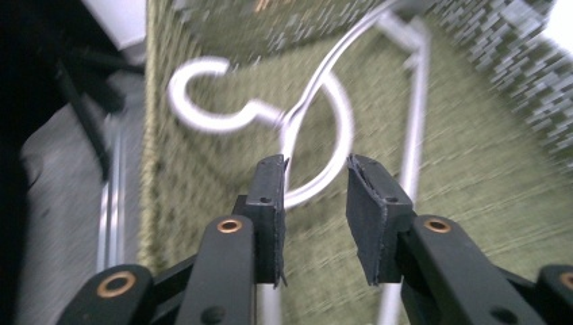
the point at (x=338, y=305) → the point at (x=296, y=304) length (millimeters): 29
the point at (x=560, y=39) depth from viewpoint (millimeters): 187
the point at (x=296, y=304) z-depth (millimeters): 206
